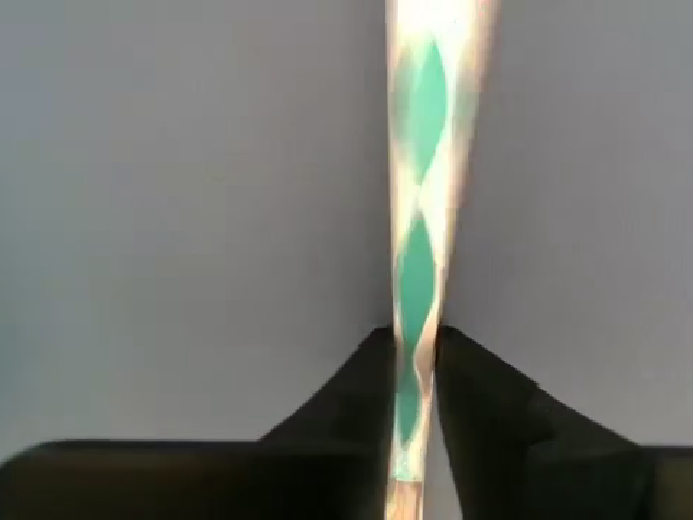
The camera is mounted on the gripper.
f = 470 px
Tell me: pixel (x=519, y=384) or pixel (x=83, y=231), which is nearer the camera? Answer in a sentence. Pixel (x=519, y=384) is in front.
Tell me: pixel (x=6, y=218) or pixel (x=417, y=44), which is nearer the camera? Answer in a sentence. Pixel (x=417, y=44) is in front.
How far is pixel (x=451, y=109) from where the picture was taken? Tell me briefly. Estimated at 8.0 centimetres.
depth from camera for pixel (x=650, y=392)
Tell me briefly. 9.5 centimetres.
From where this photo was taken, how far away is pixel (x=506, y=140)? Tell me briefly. Maybe 8.6 centimetres.
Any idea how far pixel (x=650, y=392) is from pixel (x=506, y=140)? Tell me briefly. approx 6.2 centimetres
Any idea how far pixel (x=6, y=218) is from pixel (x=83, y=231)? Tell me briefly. About 1.6 centimetres, straight-line.
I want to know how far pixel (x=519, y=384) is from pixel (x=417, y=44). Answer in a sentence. I'd say 5.9 centimetres.
